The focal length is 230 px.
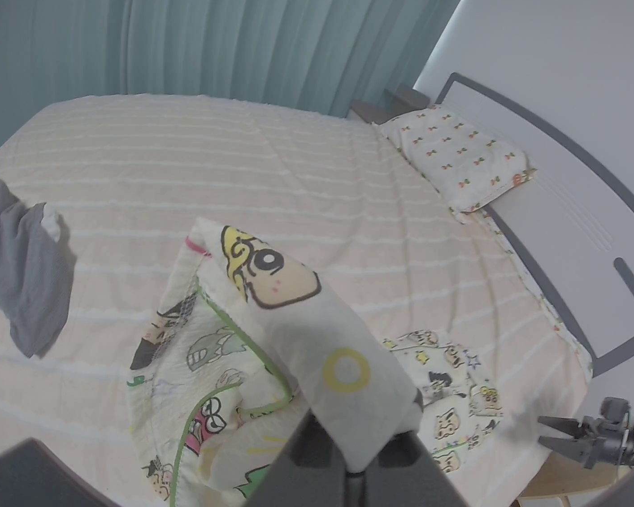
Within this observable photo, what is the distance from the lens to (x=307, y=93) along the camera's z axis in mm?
1211

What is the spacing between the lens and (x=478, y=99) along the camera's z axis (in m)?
0.825

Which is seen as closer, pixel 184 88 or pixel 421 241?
pixel 421 241

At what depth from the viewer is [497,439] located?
0.251 metres

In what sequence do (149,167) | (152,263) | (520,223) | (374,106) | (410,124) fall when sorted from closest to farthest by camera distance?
(152,263) < (149,167) < (520,223) < (410,124) < (374,106)

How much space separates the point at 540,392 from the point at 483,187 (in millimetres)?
673

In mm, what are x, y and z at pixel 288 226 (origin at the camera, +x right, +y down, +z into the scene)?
(-56, -54, 462)

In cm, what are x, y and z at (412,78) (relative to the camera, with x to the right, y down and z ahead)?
(59.0, -117.0, 122.5)

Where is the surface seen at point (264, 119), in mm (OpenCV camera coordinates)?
(-209, -502, 803)

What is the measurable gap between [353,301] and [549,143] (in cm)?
96.5

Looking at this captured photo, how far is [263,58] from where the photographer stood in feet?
3.275

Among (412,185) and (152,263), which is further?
(412,185)

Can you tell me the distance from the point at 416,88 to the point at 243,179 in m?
1.395

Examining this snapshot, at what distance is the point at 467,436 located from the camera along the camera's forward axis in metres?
0.227

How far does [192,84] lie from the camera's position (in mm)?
1003

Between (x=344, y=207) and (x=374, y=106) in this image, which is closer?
(x=344, y=207)

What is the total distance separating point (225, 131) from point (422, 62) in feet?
4.410

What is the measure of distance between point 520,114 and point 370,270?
3.240ft

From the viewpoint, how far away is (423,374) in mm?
268

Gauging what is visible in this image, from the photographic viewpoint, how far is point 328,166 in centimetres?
67.5

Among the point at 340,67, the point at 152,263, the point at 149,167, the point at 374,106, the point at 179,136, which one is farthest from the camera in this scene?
the point at 374,106

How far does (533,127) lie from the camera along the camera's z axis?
24.00 inches

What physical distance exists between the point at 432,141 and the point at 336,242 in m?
0.750
